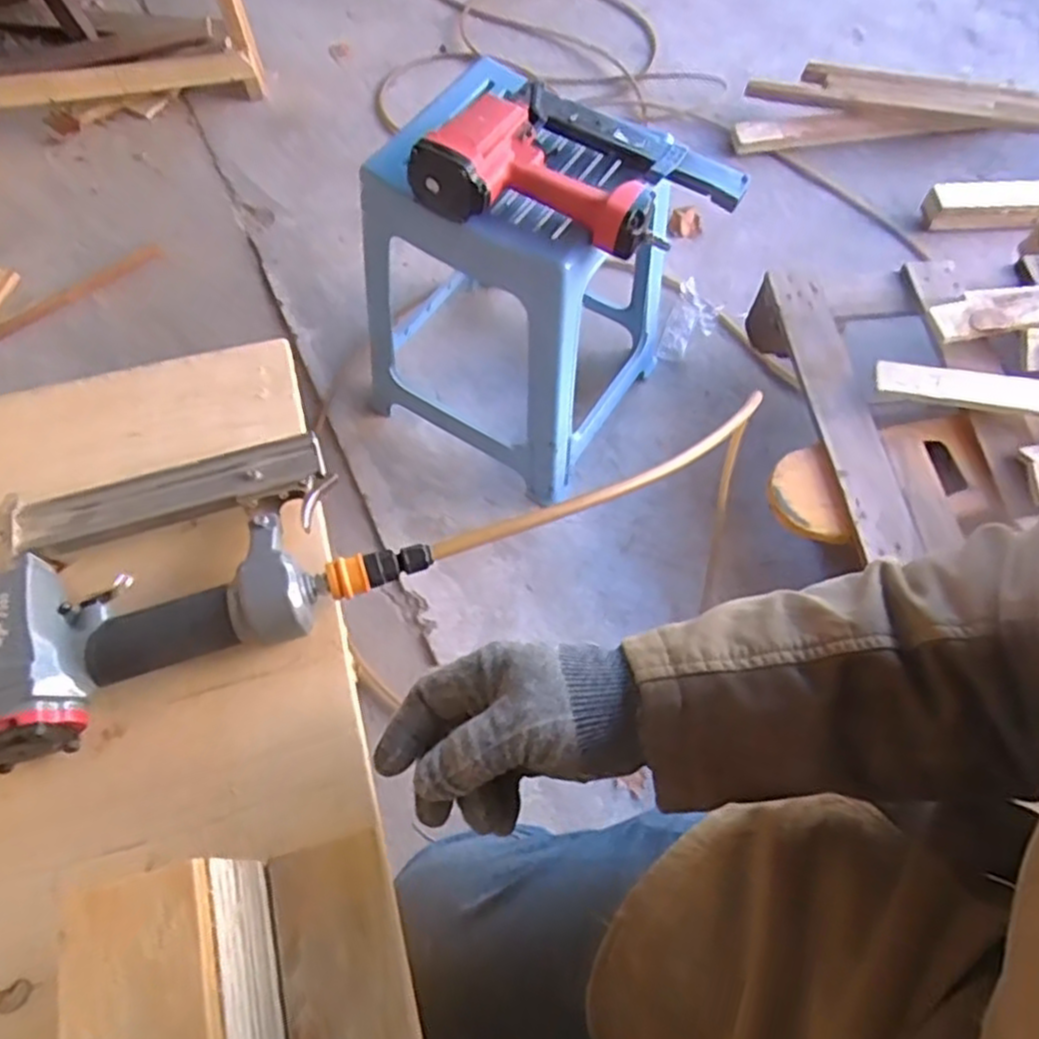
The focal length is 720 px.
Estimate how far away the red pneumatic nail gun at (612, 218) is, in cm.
81.1
